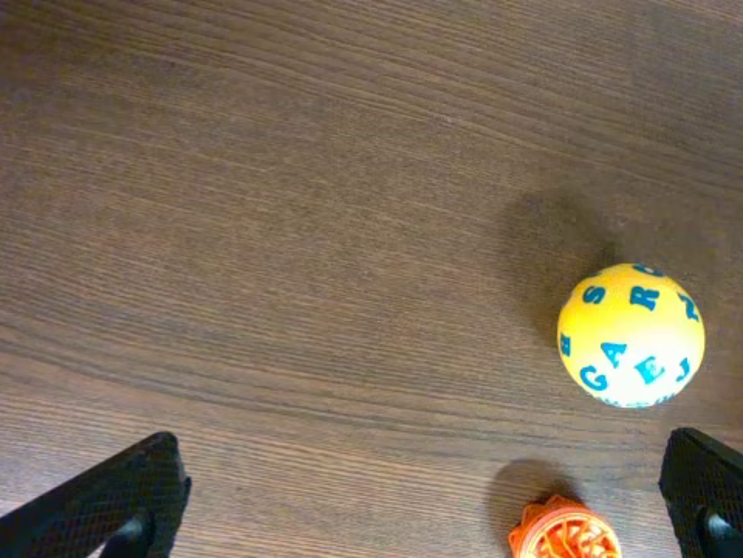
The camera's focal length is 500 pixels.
Sighting down the gripper, is the yellow ball within 5 cm of that line? Write 1 for yes and 0 for no.

0

how do i move the hand so it points straight at the small orange ridged toy, left/right and up/down
In cm, please.

right: 6.5 / down: 14.3

Approach-axis distance from fingertips to the small orange ridged toy, please. In cm, please. Number only.

9.2

